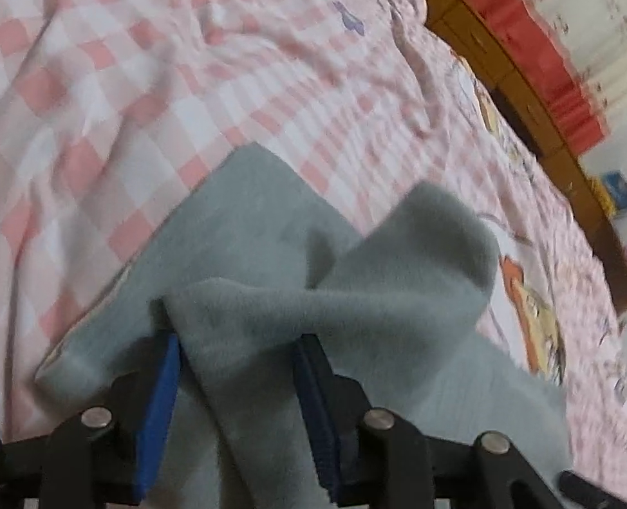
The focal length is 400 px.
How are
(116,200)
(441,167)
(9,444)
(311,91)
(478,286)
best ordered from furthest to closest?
1. (441,167)
2. (311,91)
3. (478,286)
4. (116,200)
5. (9,444)

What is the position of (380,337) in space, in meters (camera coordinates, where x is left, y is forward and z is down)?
(-0.024, 0.135, 0.029)

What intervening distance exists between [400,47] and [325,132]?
433 mm

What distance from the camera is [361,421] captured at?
0.264 ft

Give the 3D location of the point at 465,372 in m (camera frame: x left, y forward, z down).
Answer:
(-0.093, 0.216, 0.069)

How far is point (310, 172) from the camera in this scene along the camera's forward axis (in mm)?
200

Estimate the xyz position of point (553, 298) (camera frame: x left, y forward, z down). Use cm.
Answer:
(-37.2, 52.2, 6.8)

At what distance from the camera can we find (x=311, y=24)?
0.345 meters

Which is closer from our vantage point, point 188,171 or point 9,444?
point 9,444

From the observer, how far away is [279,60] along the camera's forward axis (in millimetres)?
271

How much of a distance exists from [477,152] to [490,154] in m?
0.057

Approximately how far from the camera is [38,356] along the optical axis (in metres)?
0.093

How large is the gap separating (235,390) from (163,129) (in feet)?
0.318

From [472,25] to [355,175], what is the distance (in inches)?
88.11

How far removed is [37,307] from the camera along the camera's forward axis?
9.6 cm

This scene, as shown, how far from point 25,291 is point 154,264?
4.3 cm

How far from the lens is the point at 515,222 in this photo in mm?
519

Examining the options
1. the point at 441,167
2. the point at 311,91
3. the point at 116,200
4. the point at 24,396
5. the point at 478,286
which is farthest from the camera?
the point at 441,167

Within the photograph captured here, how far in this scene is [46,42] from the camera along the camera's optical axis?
11.3 centimetres

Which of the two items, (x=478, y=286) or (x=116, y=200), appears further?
(x=478, y=286)

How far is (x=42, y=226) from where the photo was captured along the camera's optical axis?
0.102 meters

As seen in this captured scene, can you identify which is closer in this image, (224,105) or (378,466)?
(378,466)

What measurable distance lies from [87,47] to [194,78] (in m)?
0.051
